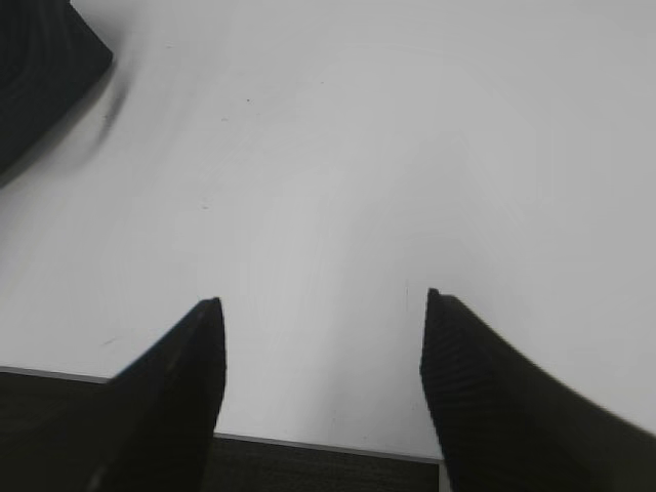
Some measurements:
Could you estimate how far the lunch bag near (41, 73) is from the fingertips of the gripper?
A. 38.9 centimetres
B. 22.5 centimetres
A.
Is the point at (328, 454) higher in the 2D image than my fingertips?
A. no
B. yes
A.
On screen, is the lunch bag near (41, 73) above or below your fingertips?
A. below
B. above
B.
